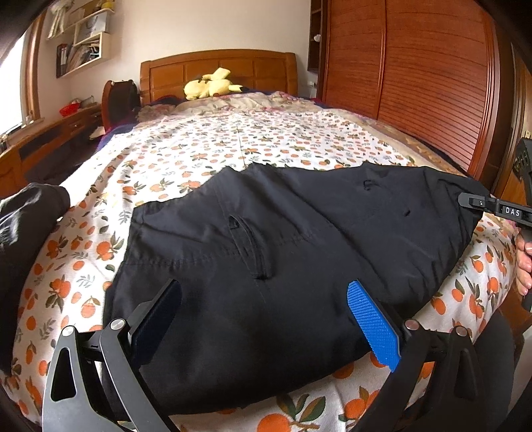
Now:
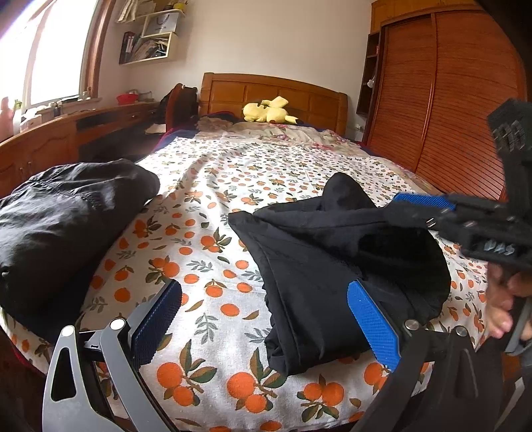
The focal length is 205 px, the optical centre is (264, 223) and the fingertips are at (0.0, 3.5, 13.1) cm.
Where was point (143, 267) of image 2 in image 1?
[45, 291]
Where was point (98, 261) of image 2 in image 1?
[19, 292]
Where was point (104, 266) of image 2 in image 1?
[24, 296]
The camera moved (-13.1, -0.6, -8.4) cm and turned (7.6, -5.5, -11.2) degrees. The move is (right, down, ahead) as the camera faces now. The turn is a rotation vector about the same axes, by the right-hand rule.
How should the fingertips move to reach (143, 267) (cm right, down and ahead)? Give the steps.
Same point in image 1: (45, 291)
Lens distortion: too large to triangulate
Depth by eye ~ 24.3 cm
Right of the camera ~ -16.6 cm
Down from the camera ~ 6.0 cm
Offset = (right, down, depth) - fingertips = (-16.6, 6.0, 24.3) - (0.0, 3.5, 13.1) = (-16.6, 2.5, 11.2) cm
Would the fingertips close on that exact spot? no
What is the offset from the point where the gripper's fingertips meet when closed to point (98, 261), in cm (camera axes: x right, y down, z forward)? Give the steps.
Same point in image 1: (19, 292)
Lens distortion: too large to triangulate
Depth by eye ~ 21.8 cm
Right of the camera ~ -23.7 cm
Down from the camera ~ 5.4 cm
Offset = (right, down, depth) - fingertips = (-23.7, 5.4, 21.8) - (0.0, 3.5, 13.1) = (-23.7, 1.9, 8.7) cm
Would the fingertips close on that exact spot? no
